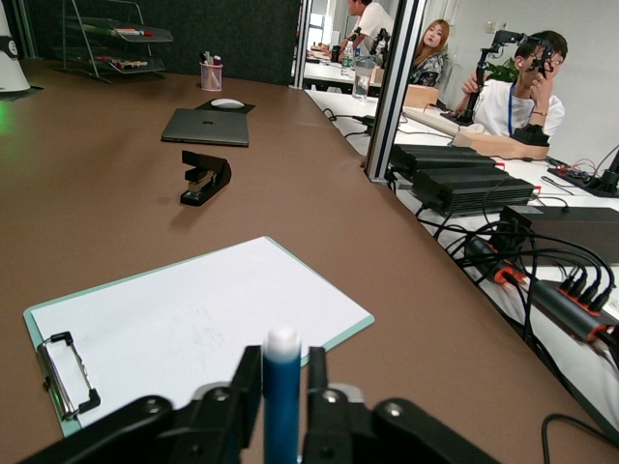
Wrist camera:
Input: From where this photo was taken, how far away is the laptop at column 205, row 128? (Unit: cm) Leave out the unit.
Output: 100.3
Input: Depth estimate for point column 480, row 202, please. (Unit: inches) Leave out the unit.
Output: 29.7
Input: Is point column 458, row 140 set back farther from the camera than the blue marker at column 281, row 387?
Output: Yes.
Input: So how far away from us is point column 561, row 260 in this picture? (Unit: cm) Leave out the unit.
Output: 61.8
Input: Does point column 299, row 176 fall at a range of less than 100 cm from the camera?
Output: Yes.
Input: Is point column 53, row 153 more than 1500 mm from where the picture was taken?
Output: No.
